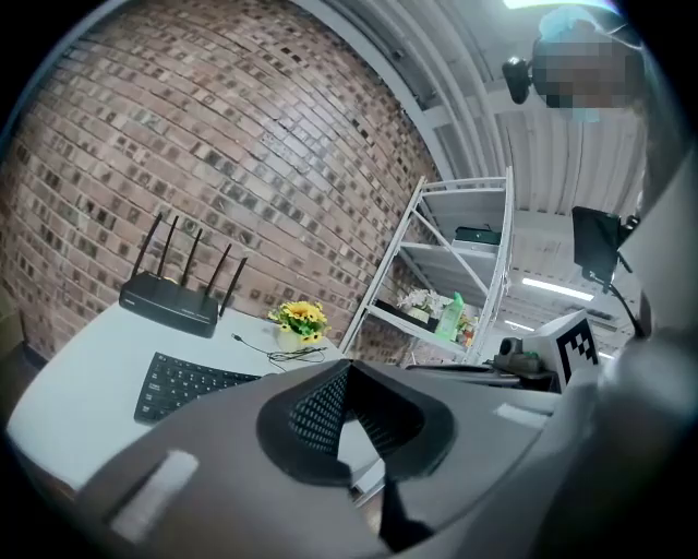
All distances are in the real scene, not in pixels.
The distance separating the spot at (474, 356) and the spot at (447, 197) is roughly ninety-four centimetres.
Of the spot at (490, 187) and the spot at (414, 167), the more distant from the viewpoint is the spot at (490, 187).
The spot at (448, 271) is at a depth of ninety-four centimetres.
The actual distance between the spot at (480, 222) and the spot at (490, 187) is close to seventy-eight centimetres.
